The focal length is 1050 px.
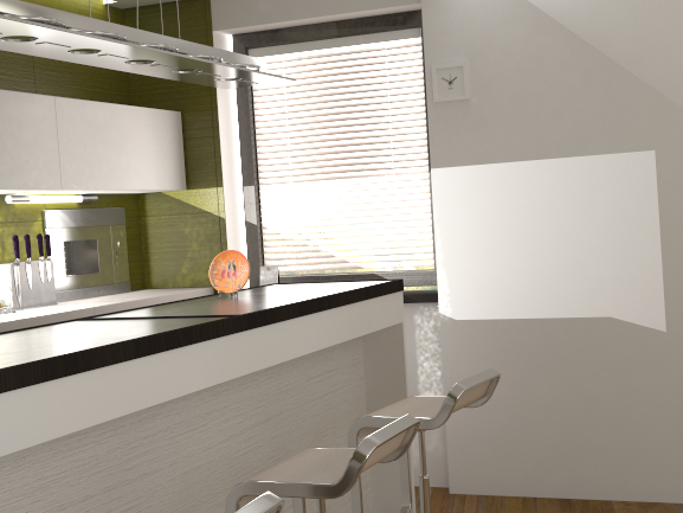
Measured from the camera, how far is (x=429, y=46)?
204 inches

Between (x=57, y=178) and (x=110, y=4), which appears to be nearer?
(x=57, y=178)

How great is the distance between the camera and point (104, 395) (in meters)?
2.76

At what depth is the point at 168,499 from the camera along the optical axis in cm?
336

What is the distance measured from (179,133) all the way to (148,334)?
300 cm

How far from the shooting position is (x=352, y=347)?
4.73 meters

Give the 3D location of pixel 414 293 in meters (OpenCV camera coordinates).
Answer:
(0.38, 0.19, 5.39)

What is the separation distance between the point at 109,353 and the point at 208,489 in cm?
98

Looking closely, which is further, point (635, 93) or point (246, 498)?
point (635, 93)

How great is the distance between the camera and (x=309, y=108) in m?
5.81

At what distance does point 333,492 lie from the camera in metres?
2.72

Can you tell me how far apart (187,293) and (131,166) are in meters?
0.73

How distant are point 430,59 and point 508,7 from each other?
0.46 m

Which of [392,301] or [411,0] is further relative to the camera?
[411,0]

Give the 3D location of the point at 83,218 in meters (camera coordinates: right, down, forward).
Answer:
(-1.35, -0.20, 5.58)

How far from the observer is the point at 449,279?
17.1ft

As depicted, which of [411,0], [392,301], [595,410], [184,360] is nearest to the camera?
[184,360]

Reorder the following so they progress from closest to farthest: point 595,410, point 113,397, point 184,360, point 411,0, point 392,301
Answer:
point 113,397 < point 184,360 < point 392,301 < point 595,410 < point 411,0

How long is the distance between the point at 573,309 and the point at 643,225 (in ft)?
1.70

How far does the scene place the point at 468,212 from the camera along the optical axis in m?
5.15

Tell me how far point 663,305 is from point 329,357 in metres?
1.58

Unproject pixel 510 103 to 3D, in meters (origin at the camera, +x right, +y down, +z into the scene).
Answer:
(0.82, -0.73, 5.03)

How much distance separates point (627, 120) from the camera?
4.81m
